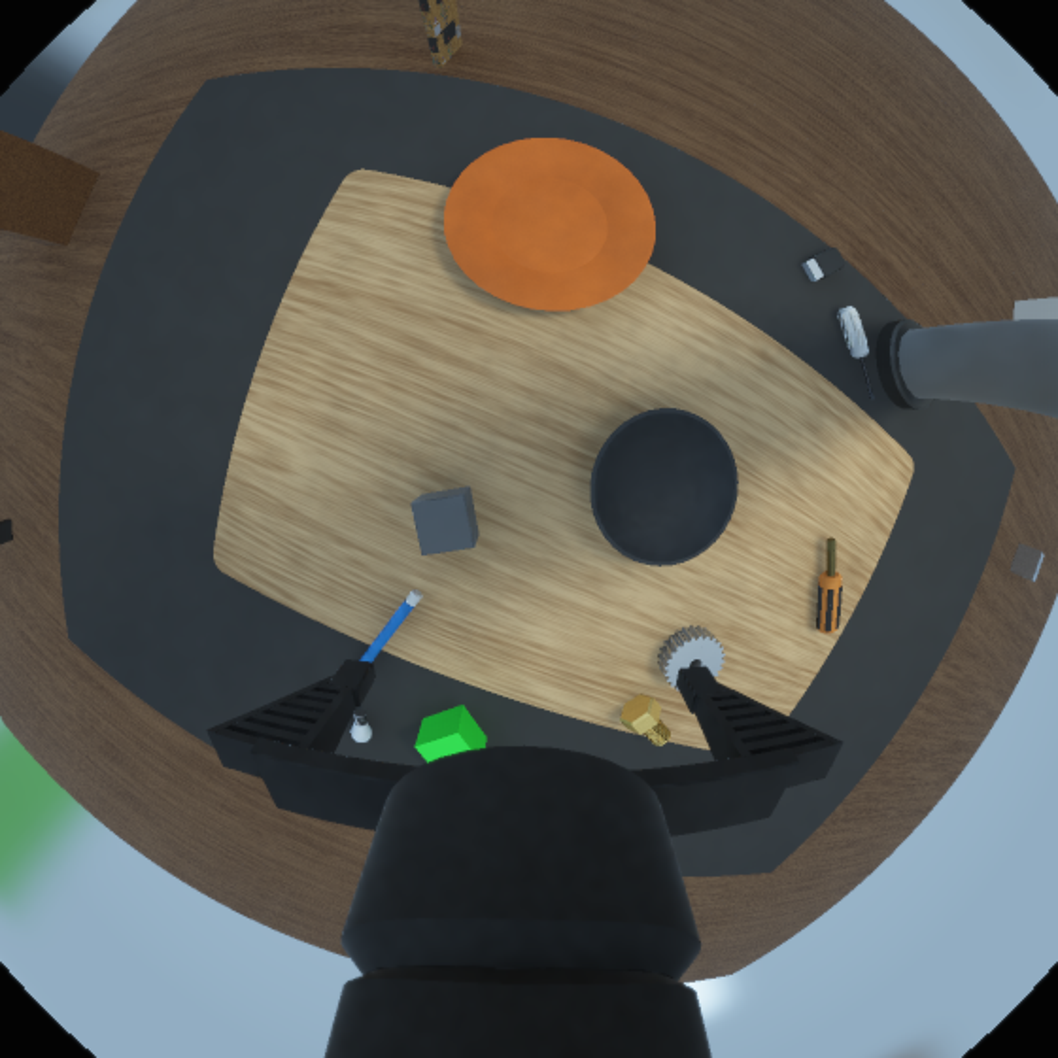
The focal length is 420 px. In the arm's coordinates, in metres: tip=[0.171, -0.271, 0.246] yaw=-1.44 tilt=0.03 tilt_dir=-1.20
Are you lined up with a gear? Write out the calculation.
Gear: at (690, 648)
Spot straight below the gripper: (520, 532)
Offset right in the picture ≈ 0.138 m
Offset up in the picture ≈ -0.091 m
Picture right, in the arm's axes = (cos(yaw), sin(yaw)) = (cos(-1.44), sin(-1.44)) = (0.130, -0.991)
Picture up, in the arm's axes = (-sin(yaw), cos(yaw)) = (0.991, 0.130)
Move = offset right * picture right + offset up * picture up = 0.138 * (0.130, -0.991) + (-0.091) * (0.991, 0.130) = (-0.072, -0.149) m
Goal = tip + move = (0.171, -0.271) + (-0.072, -0.149) = (0.099, -0.420) m
Length of the move = sqrt((-0.072)^2 + (-0.149)^2) = 0.165 m
Lined up (within 0.02 m)? 0.165 >= 0.02, so no
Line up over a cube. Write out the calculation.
Cube: at (444, 520)
Spot straight below the gripper: (520, 532)
Offset right in the picture ≈ -0.049 m
Offset up in the picture ≈ 0.018 m
Picture right, in the arm's axes = (cos(yaw), sin(yaw)) = (cos(-1.44), sin(-1.44)) = (0.130, -0.991)
Picture up, in the arm's axes = (-sin(yaw), cos(yaw)) = (0.991, 0.130)
Move = offset right * picture right + offset up * picture up = -0.049 * (0.130, -0.991) + 0.018 * (0.991, 0.130) = (0.011, 0.051) m
Goal = tip + move = (0.171, -0.271) + (0.011, 0.051) = (0.182, -0.220) m
Length of the move = sqrt(0.011^2 + 0.051^2) = 0.052 m
Lined up before moving (within 0.02 m)? 0.052 >= 0.02, so no
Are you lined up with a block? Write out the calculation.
Block: at (448, 733)
Spot straight below the gripper: (520, 532)
Offset right in the picture ≈ -0.058 m
Offset up in the picture ≈ -0.163 m
Picture right, in the arm's axes = (cos(yaw), sin(yaw)) = (cos(-1.44), sin(-1.44)) = (0.130, -0.991)
Picture up, in the arm's axes = (-sin(yaw), cos(yaw)) = (0.991, 0.130)
Move = offset right * picture right + offset up * picture up = -0.058 * (0.130, -0.991) + (-0.163) * (0.991, 0.130) = (-0.169, 0.036) m
Goal = tip + move = (0.171, -0.271) + (-0.169, 0.036) = (0.002, -0.235) m
Length of the move = sqrt((-0.169)^2 + 0.036^2) = 0.173 m
Lined up (within 0.02 m)? 0.173 >= 0.02, so no
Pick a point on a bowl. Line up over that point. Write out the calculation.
Bowl: at (664, 486)
Spot straight below the gripper: (520, 532)
Offset right in the picture ≈ 0.106 m
Offset up in the picture ≈ 0.038 m
Picture right, in the arm's axes = (cos(yaw), sin(yaw)) = (cos(-1.44), sin(-1.44)) = (0.130, -0.991)
Picture up, in the arm's axes = (-sin(yaw), cos(yaw)) = (0.991, 0.130)
Move = offset right * picture right + offset up * picture up = 0.106 * (0.130, -0.991) + 0.038 * (0.991, 0.130) = (0.051, -0.100) m
Goal = tip + move = (0.171, -0.271) + (0.051, -0.100) = (0.222, -0.371) m
Length of the move = sqrt(0.051^2 + (-0.100)^2) = 0.112 m
Lined up before moving (within 0.02 m)? 0.112 >= 0.02, so no
